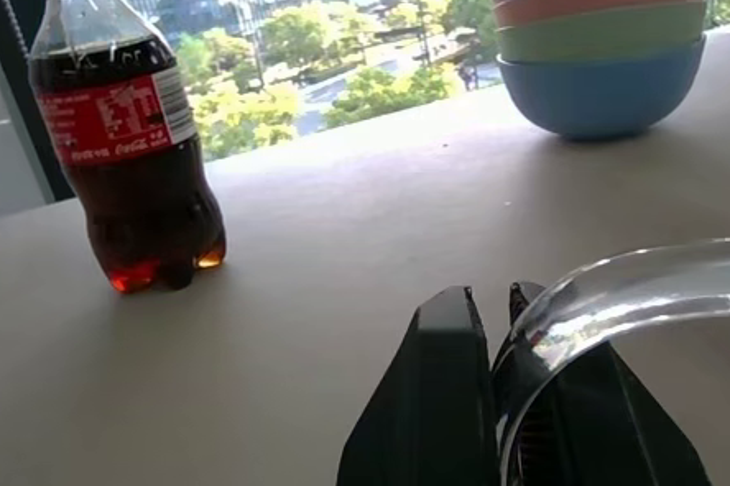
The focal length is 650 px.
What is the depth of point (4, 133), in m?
0.815
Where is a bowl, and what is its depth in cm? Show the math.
Position in the image: (622, 33)
Opposite edges: (498, 49), (702, 23)
Apparent size = sqrt((702 - 498)^2 + (49 - 23)^2) = 206 px
Physical size: about 12.3 cm
Depth = focal length * physical size / apparent size = 650 * 12.3 / 206 = 38.8 cm
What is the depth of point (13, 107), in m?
0.825
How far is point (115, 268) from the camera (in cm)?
30.0
